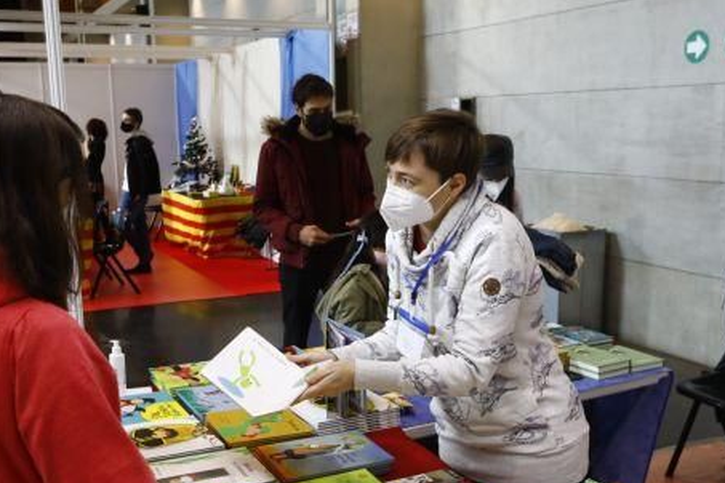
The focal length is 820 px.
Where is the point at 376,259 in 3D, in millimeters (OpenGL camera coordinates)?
(53, -72, -3075)

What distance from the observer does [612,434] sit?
2817 millimetres

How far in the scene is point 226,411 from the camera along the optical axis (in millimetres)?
2041

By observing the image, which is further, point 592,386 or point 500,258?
point 592,386

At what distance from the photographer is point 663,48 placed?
5.20 m

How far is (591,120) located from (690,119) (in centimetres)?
87

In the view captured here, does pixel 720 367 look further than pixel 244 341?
Yes

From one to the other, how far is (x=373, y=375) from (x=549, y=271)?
1.41m

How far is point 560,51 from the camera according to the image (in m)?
6.04

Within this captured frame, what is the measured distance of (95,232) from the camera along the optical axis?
7.17 metres

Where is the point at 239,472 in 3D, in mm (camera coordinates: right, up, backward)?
(-262, -492, -1700)

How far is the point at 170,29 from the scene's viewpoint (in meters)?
7.30

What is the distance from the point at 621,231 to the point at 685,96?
999mm

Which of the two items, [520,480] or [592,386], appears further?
[592,386]

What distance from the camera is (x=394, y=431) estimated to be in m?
2.03

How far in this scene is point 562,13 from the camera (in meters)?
6.01

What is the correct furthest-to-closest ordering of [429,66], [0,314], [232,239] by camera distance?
[232,239]
[429,66]
[0,314]

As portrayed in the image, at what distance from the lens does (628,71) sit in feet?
18.0

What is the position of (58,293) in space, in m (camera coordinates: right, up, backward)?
(-0.36, -0.06, -0.96)

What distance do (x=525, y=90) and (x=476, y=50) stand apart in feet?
2.62

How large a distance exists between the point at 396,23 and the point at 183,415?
20.5ft

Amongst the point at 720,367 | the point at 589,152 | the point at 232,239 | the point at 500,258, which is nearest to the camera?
the point at 500,258

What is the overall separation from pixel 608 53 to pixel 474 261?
14.4 ft
